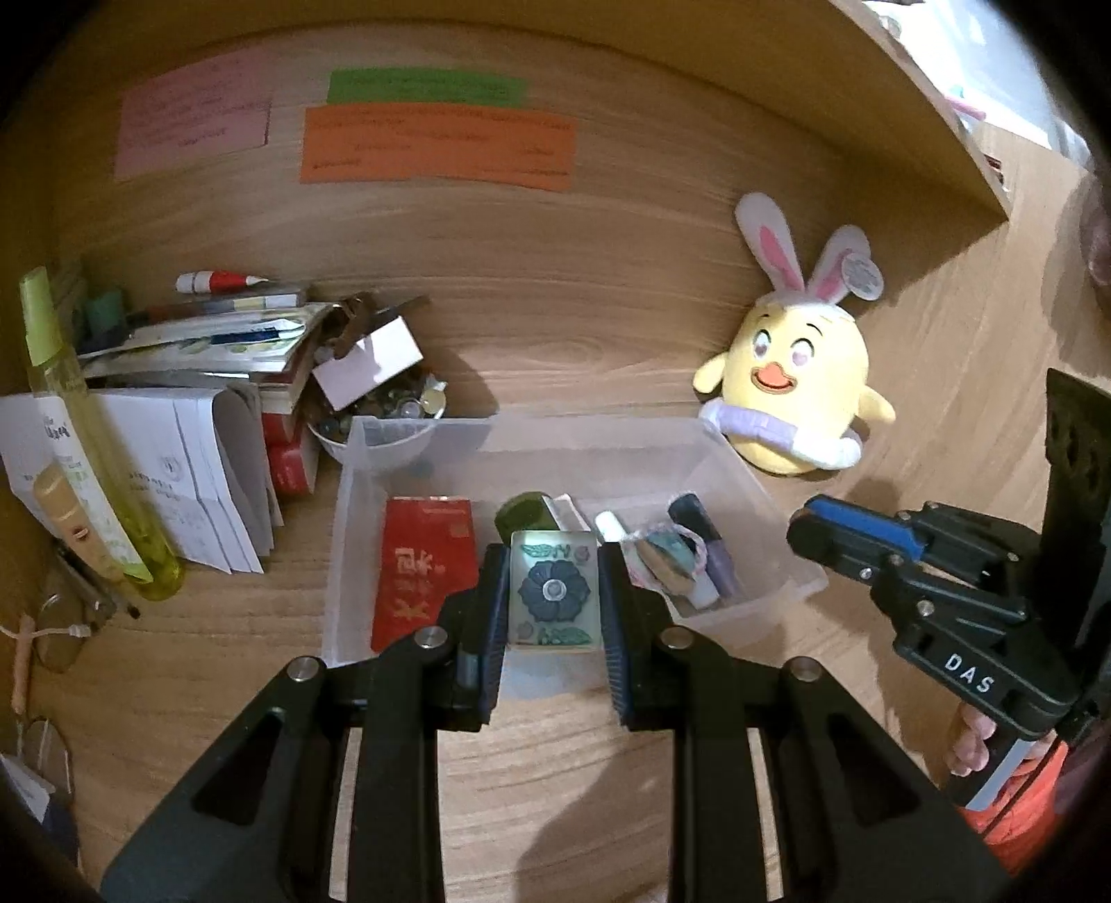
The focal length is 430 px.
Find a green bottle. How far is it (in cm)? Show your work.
Position in the image: (521, 511)
Endpoints: (495, 525), (548, 508)
Apparent size = √((548 − 495)² + (525 − 508)²) = 56 px
Actual size ≈ 3.4 cm
Depth = focal length × actual size / apparent size = 430 × 3.4 / 56 = 26.1 cm
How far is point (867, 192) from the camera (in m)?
0.309
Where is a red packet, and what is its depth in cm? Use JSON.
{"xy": [419, 568], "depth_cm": 21.9}
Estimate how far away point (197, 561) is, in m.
0.210
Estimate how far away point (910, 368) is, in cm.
31.4
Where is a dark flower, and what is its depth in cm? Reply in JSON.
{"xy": [553, 589], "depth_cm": 11.7}
